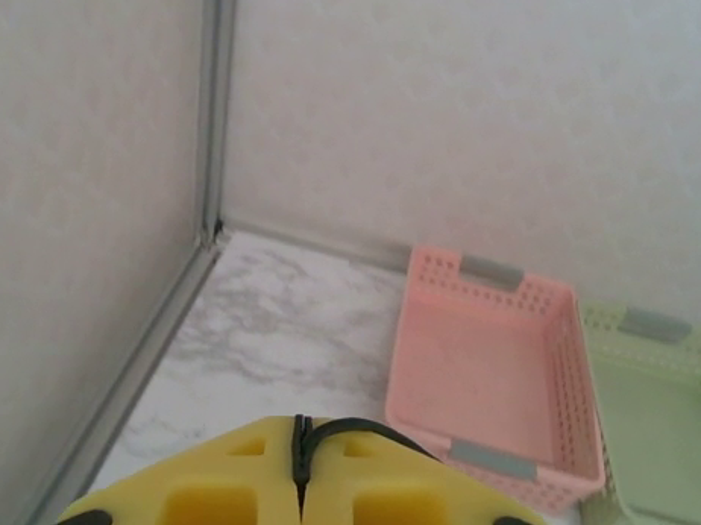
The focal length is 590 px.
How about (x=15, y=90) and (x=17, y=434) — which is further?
(x=17, y=434)

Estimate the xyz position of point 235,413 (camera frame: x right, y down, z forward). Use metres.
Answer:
(-0.123, 0.162, 0.624)

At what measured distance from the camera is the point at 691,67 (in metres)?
0.648

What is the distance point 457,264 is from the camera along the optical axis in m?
0.776

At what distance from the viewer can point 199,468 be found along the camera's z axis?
0.073 metres

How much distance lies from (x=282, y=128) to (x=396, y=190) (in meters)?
0.174

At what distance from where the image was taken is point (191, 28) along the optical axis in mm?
656

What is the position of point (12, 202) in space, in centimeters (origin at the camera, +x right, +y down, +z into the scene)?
(-23.8, -4.2, 39.6)

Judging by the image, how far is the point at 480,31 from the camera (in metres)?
0.663

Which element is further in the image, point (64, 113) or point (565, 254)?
point (565, 254)

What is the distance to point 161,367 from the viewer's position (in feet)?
2.128

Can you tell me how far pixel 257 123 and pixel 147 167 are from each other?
0.197 metres

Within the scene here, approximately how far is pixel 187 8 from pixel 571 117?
1.476 feet

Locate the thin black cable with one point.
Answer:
(339, 427)

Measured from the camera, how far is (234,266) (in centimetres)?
79.9

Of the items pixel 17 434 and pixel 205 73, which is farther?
pixel 205 73

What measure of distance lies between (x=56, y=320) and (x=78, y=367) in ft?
0.304

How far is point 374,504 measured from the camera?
7.3 cm
